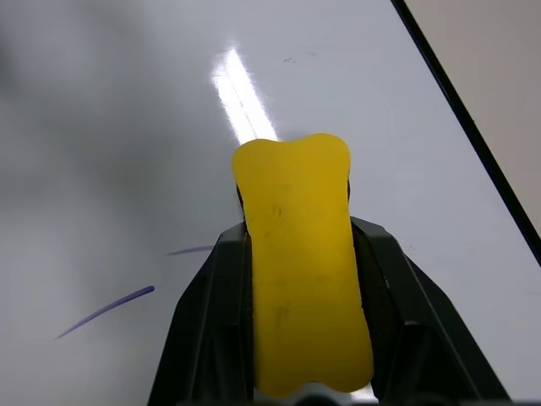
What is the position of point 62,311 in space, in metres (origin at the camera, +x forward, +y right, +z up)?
(0.105, -0.065, -0.035)

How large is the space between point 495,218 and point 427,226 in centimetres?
2.5

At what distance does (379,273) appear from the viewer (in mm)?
70

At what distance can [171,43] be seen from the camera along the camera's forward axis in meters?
0.129

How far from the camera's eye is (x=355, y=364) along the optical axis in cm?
7.2

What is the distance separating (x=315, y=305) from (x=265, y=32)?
0.351 feet

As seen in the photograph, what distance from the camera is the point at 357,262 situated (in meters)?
0.083

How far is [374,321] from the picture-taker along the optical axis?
7.1 cm

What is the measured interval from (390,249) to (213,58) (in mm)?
98

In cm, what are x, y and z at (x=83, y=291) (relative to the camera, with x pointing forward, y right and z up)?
(10.7, -5.9, -2.9)

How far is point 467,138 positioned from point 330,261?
80 mm

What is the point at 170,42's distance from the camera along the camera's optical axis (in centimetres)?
12.9

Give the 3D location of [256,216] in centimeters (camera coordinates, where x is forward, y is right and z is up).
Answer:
(8.5, -0.2, -0.3)

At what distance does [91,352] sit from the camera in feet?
0.337

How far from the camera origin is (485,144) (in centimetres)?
11.9

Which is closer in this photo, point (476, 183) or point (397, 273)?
point (397, 273)

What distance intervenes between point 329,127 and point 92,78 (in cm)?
9.1

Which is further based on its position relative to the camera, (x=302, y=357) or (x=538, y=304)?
(x=538, y=304)

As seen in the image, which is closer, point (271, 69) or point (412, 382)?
point (412, 382)

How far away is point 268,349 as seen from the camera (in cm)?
7.2

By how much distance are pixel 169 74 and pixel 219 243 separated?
0.078m
